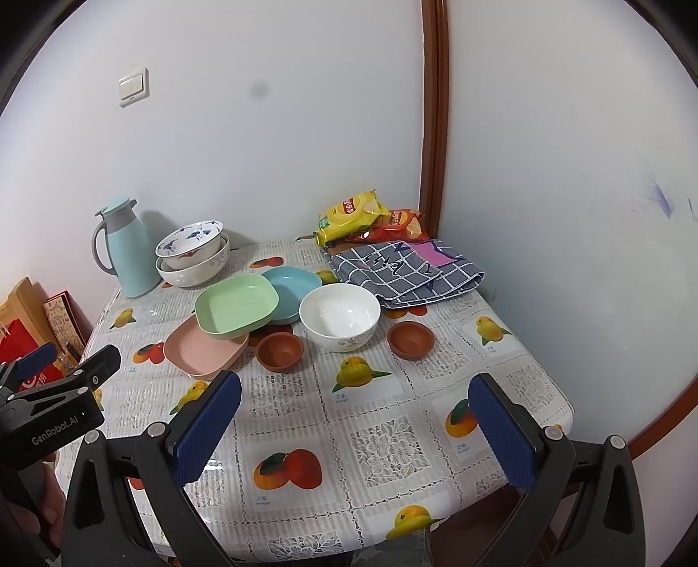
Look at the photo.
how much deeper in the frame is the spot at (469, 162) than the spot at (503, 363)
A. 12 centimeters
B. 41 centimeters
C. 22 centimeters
C
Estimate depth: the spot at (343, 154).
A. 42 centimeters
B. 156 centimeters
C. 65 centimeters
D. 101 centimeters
C
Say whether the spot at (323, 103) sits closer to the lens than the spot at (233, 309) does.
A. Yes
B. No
B
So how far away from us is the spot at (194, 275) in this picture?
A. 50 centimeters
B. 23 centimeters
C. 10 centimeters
A
